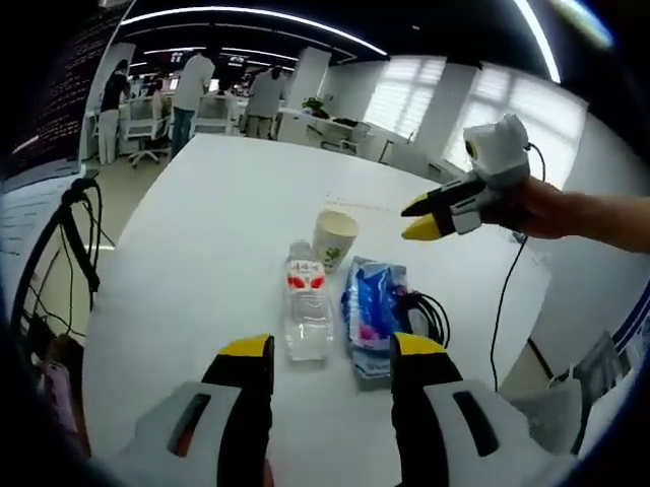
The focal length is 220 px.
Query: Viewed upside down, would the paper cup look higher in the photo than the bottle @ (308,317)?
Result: no
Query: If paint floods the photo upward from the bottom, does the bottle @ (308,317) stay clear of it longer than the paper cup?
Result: no
